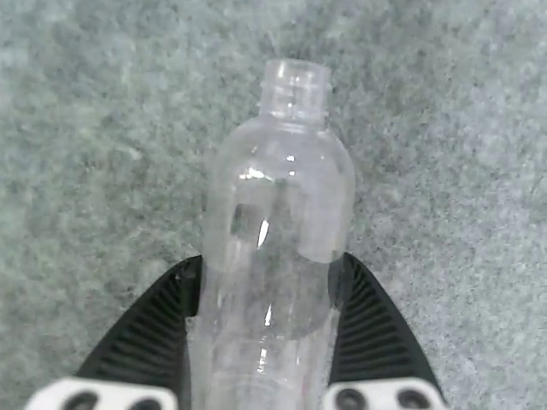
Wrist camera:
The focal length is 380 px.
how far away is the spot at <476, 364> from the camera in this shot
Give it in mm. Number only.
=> 169
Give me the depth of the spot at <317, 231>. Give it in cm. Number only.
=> 12.6
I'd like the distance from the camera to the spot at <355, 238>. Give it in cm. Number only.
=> 14.3
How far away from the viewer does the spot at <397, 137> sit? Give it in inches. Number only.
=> 5.4
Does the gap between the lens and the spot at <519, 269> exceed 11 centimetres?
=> Yes
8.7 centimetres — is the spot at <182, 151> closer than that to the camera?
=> No
